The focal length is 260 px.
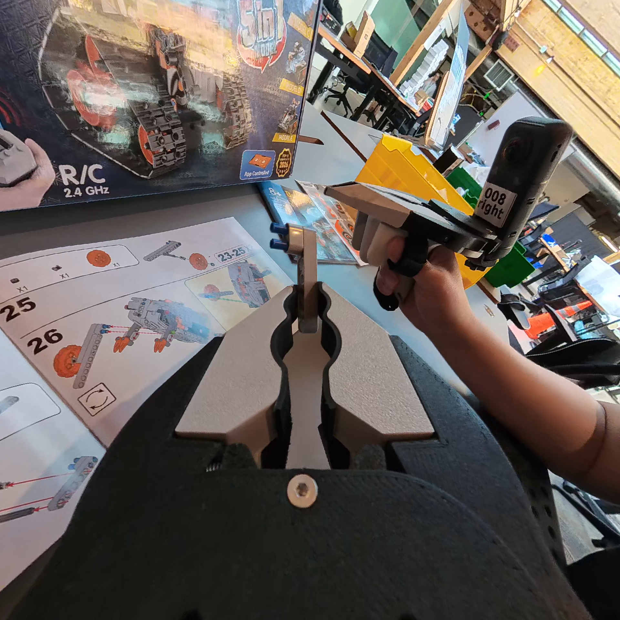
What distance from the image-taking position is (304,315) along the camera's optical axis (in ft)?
0.43

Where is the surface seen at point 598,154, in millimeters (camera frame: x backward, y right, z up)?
(-4995, 5534, 2980)

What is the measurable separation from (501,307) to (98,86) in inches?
43.53

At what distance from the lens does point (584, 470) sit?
0.28 metres

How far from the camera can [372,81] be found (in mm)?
3699

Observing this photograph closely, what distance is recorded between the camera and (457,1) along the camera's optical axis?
442.8 centimetres

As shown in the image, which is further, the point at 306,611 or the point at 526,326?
the point at 526,326

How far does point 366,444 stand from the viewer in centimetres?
6.6

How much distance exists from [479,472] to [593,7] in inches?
269.42

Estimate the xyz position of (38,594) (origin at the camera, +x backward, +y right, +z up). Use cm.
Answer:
(-4.2, -4.4, -4.6)

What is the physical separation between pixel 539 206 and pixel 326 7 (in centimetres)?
241.2

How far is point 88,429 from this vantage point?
118 mm

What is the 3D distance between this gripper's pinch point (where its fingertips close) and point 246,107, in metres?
0.18

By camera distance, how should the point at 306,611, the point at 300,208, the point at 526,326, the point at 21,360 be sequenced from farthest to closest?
the point at 526,326 → the point at 300,208 → the point at 21,360 → the point at 306,611

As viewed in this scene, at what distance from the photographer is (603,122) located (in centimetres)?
486.7

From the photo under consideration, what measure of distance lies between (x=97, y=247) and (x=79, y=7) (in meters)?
0.11

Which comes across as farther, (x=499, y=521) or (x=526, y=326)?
(x=526, y=326)

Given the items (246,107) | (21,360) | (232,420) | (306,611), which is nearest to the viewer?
(306,611)

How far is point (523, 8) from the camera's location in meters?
4.99

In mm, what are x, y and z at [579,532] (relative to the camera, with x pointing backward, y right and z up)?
(-1611, 1669, -1377)

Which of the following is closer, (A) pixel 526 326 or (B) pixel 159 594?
(B) pixel 159 594

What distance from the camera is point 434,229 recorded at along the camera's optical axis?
20.2 centimetres

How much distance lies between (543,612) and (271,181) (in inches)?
14.50

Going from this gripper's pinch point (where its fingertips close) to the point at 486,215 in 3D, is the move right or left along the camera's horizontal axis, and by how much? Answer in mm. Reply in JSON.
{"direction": "right", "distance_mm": 168}

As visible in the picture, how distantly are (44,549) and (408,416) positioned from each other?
0.413ft

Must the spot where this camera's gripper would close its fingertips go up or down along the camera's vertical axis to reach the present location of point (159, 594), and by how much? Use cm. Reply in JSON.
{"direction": "down", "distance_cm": 5.7}

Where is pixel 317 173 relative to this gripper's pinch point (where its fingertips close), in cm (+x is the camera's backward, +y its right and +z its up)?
(-30.1, 1.4, 22.3)
